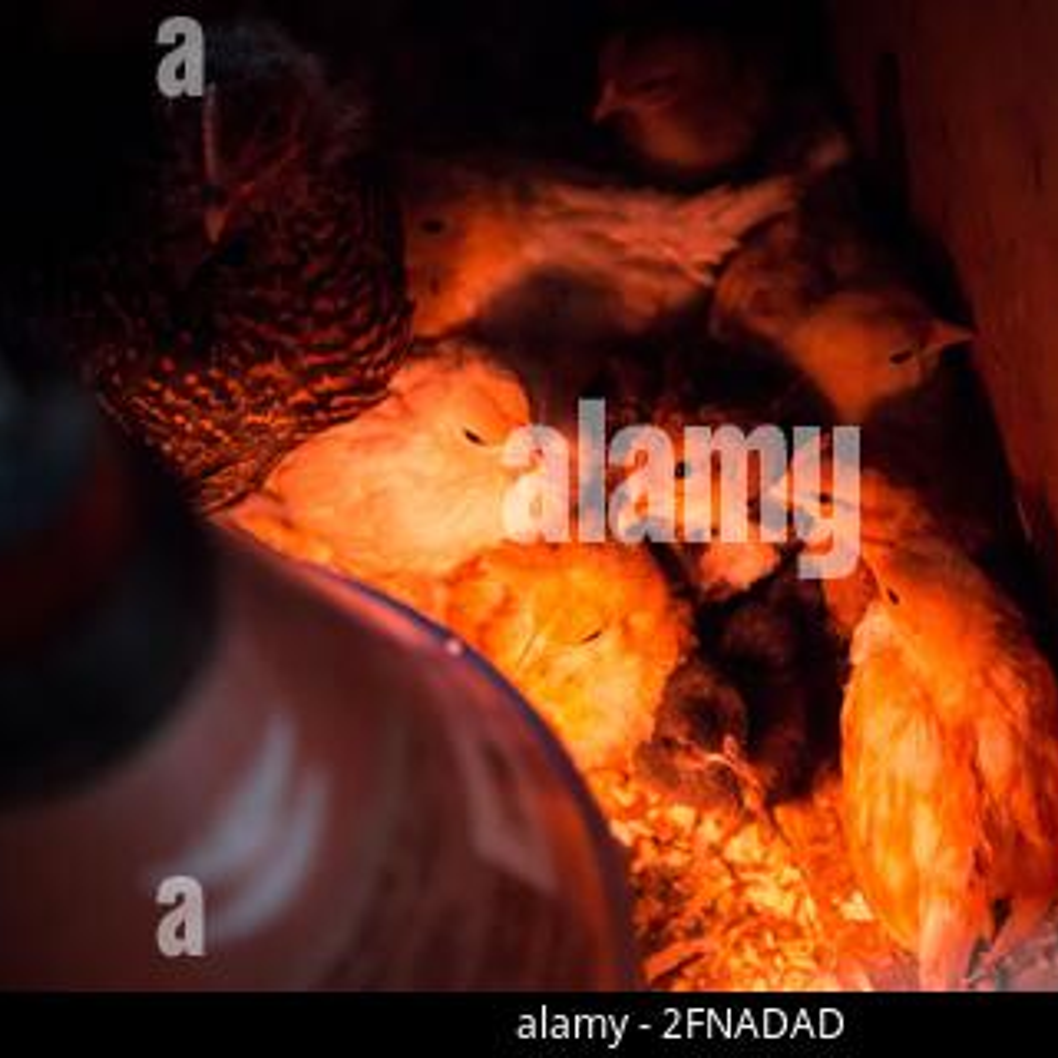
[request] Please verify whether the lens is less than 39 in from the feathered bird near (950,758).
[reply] Yes.
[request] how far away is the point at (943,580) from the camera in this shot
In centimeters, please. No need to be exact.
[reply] 56 cm.
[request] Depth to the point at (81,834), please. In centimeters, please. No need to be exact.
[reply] 32 cm.
